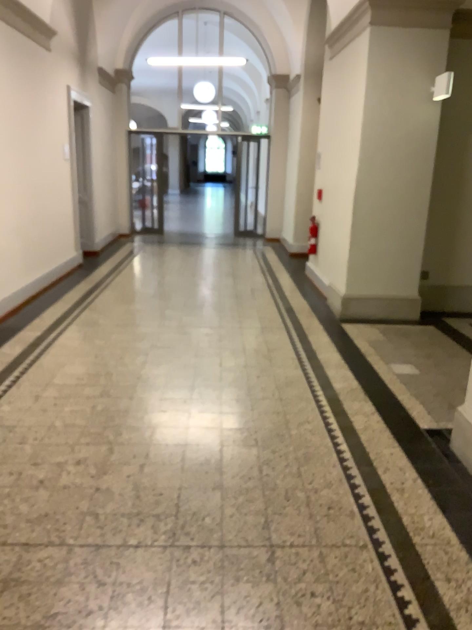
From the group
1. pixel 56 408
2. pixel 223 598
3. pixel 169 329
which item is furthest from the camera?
pixel 169 329

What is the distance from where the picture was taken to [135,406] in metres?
3.40

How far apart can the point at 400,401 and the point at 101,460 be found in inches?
78.2

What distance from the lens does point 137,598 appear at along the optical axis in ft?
6.24

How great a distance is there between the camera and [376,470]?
274 centimetres

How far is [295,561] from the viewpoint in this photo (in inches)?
82.8

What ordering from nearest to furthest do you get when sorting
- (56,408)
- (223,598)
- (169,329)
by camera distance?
(223,598) → (56,408) → (169,329)

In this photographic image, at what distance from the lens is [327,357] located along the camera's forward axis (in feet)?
14.3

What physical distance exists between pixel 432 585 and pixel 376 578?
0.69ft

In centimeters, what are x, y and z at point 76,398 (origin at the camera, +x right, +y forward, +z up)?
(-105, 347, -60)

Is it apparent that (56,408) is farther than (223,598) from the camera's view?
Yes

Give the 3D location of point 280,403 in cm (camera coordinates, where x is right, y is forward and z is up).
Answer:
(30, 350, -63)

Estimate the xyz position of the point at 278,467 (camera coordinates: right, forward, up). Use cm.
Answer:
(22, 276, -84)

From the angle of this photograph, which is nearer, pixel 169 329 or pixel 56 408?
pixel 56 408

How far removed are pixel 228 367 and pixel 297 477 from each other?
5.02 feet

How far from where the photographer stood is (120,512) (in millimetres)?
2365

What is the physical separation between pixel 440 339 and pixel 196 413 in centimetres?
274

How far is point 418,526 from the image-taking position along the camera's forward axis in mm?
2316

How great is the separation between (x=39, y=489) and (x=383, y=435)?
75.1 inches

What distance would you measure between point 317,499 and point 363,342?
2494 mm

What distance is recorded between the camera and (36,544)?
216 cm

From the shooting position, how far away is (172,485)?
8.46ft
